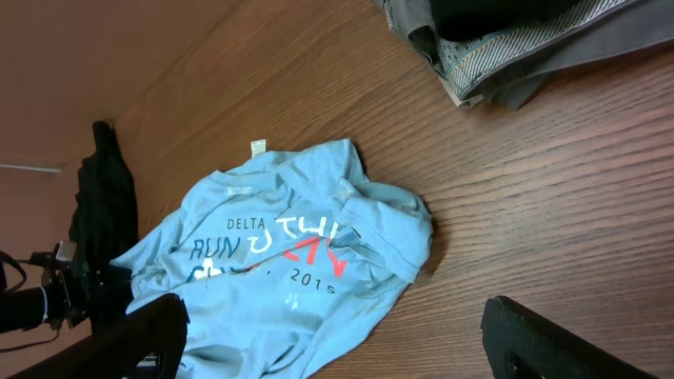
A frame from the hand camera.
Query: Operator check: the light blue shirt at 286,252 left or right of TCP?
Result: left
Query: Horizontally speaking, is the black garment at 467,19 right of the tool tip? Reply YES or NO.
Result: YES
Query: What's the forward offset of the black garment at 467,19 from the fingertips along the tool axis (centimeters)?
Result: about 15.7 cm
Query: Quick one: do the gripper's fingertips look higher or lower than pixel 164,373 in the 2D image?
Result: higher
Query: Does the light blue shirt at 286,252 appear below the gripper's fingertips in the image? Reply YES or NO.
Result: NO
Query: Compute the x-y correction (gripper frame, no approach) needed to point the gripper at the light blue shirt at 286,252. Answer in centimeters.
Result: 5.7 cm left, 16.5 cm down
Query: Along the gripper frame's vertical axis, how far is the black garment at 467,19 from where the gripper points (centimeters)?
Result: 7.9 cm up
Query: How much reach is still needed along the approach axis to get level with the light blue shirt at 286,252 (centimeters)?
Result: about 26.3 cm
